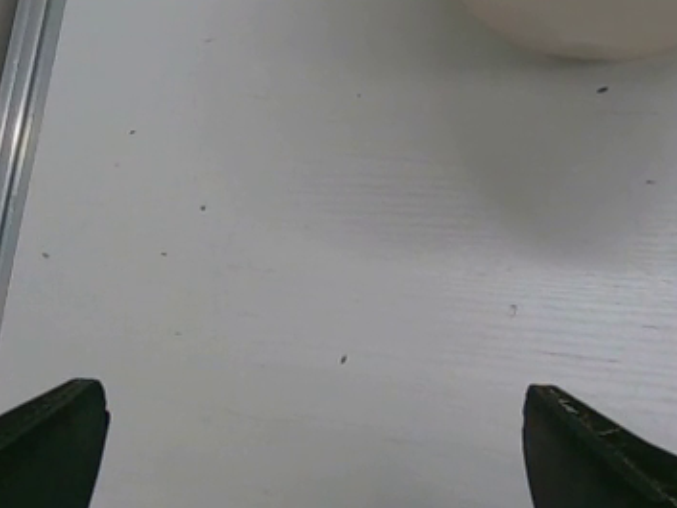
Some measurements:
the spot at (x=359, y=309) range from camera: 0.329 m.
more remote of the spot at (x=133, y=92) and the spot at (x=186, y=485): The spot at (x=133, y=92).
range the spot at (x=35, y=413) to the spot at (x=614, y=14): 0.252 m.
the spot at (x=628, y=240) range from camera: 0.302 m.
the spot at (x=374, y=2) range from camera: 0.360 m.
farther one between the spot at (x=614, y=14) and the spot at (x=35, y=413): The spot at (x=614, y=14).
